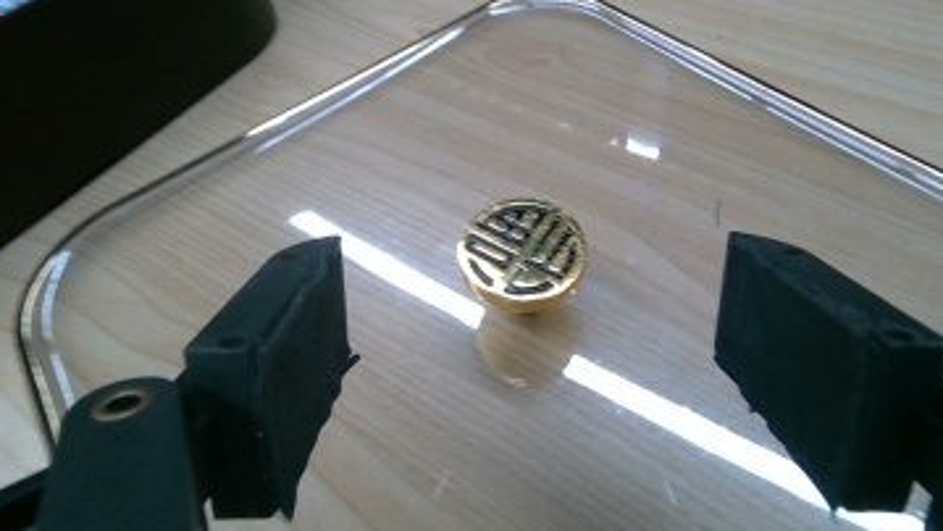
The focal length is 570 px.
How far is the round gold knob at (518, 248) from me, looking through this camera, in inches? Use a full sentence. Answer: The depth of the round gold knob at (518, 248) is 5.9 in.
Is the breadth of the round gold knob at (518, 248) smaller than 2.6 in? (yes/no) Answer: yes
